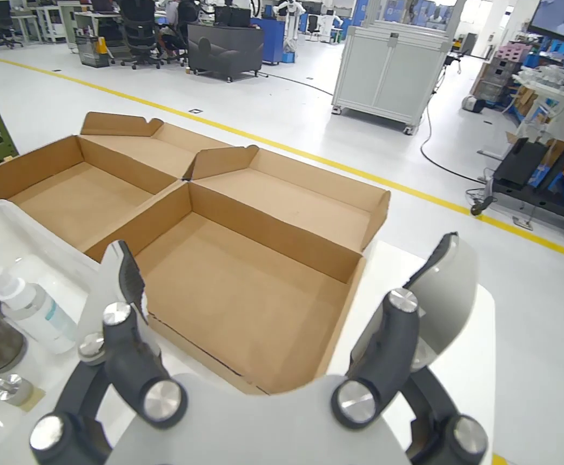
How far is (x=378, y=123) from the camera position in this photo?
8.401 feet

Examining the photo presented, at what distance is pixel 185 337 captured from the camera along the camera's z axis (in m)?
0.321

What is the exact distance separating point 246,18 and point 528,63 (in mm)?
3184

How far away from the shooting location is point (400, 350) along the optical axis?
75 mm

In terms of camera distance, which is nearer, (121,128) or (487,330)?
(487,330)

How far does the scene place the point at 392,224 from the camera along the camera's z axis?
1438 millimetres

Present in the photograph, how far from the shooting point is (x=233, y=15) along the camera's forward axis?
281.3 centimetres

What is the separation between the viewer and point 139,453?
0.159 feet

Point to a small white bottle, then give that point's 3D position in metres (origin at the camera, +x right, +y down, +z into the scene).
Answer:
[33, 309], at (-0.248, 0.077, 0.237)

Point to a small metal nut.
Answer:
(11, 384)

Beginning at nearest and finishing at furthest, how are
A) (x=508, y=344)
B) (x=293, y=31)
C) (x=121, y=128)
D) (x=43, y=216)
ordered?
(x=43, y=216) → (x=121, y=128) → (x=508, y=344) → (x=293, y=31)

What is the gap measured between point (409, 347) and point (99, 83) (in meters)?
3.770

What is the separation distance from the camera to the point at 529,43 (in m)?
2.531

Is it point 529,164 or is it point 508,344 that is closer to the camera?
point 508,344

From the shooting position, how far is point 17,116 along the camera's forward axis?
196.5 centimetres

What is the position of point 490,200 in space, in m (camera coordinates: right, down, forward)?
(1.232, -0.190, 1.506)

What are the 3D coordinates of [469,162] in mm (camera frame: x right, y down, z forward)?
(1542, -571, 2093)

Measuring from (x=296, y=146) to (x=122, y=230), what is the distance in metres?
1.801

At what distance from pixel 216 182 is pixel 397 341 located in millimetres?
444
